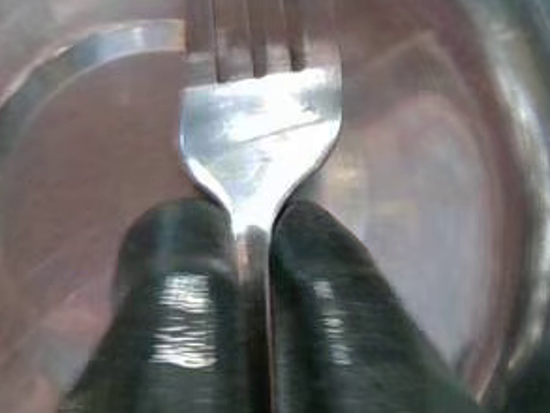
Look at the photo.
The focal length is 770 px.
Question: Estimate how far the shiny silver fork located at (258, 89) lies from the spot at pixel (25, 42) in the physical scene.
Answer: 5.0 centimetres

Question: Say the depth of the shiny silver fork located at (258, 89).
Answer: 10.9 centimetres

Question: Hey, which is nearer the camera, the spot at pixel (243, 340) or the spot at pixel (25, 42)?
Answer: the spot at pixel (243, 340)

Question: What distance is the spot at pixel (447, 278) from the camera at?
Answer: 11.8 centimetres

